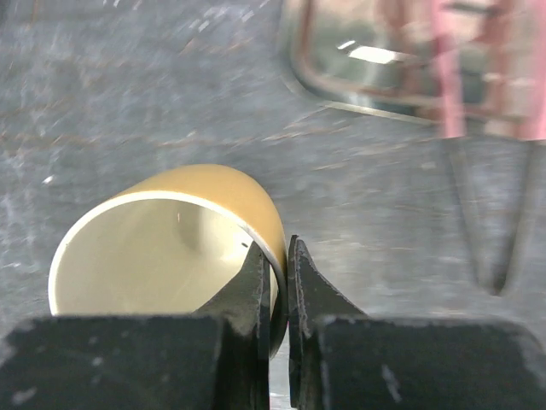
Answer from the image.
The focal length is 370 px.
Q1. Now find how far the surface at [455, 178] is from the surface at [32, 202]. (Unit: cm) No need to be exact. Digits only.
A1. 30

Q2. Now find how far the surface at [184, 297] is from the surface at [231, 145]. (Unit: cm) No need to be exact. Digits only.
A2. 12

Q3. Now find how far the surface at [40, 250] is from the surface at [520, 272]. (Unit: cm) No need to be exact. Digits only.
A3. 35

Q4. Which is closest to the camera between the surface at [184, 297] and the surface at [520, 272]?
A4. surface at [184, 297]

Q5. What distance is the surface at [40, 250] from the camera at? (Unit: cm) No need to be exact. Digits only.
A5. 27

